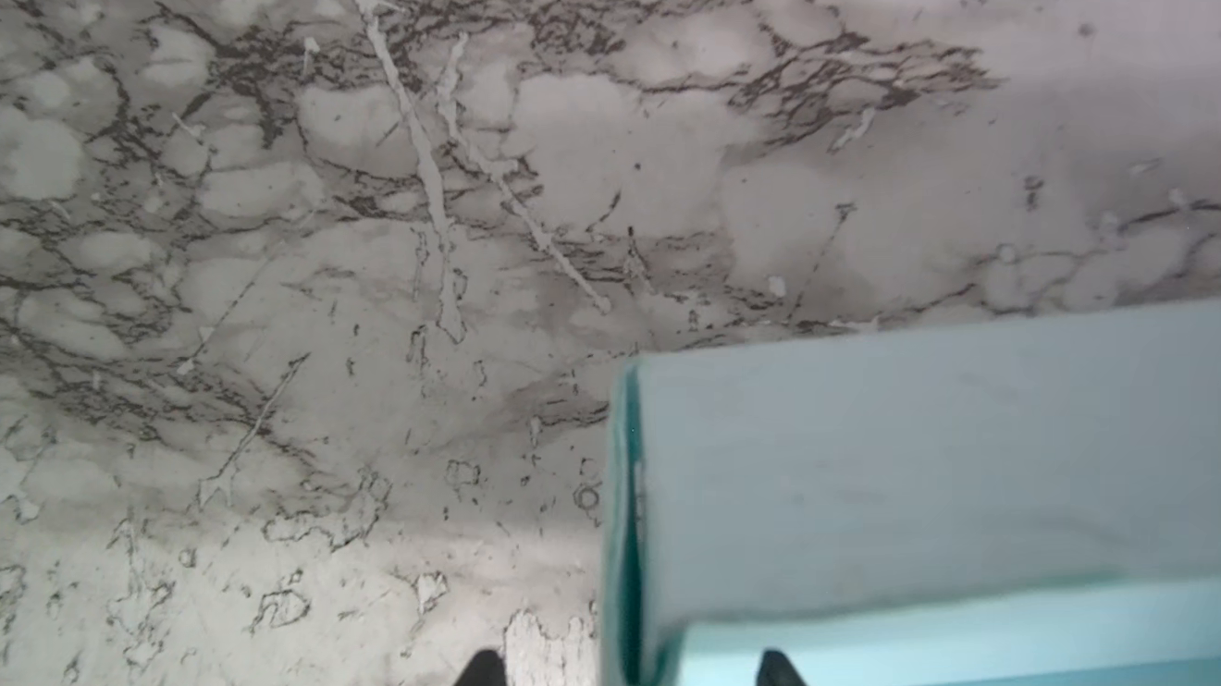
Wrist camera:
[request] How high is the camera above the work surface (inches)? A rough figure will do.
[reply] 6 in.
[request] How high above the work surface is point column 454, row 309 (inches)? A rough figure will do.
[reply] 0 in.
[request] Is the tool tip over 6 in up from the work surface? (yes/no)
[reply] No.
